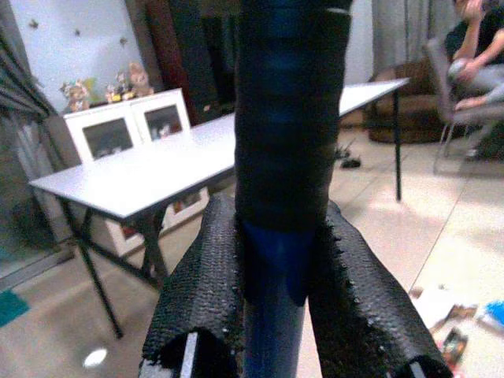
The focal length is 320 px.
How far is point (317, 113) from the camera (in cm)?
6.6
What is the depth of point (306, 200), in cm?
7.3
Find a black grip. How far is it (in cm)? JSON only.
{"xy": [294, 39], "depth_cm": 5.9}
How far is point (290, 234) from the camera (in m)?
0.07
